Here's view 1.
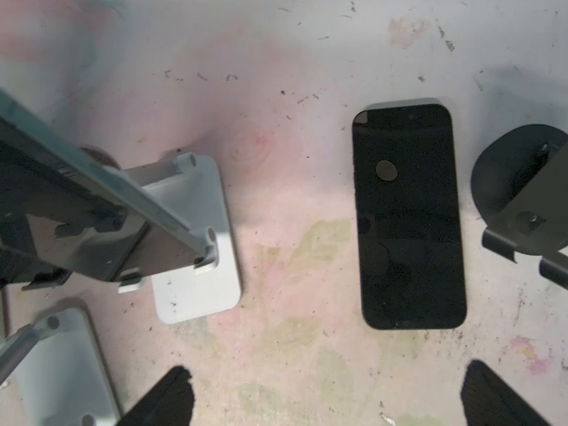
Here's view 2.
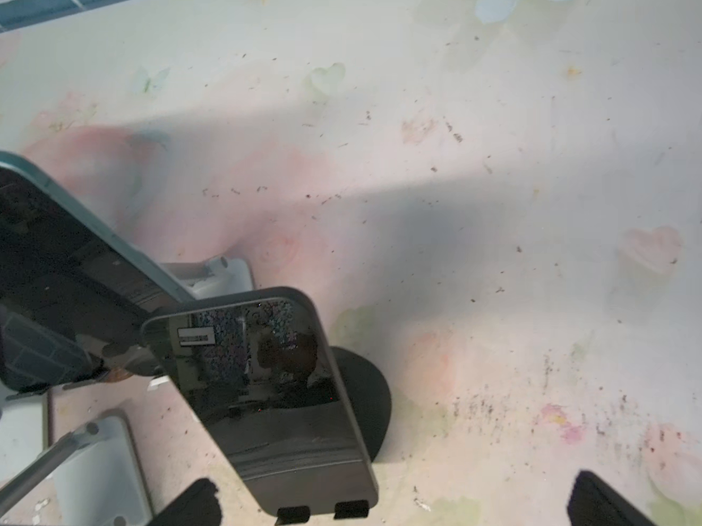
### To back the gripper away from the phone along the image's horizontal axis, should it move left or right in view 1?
left

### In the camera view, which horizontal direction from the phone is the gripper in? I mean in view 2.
right

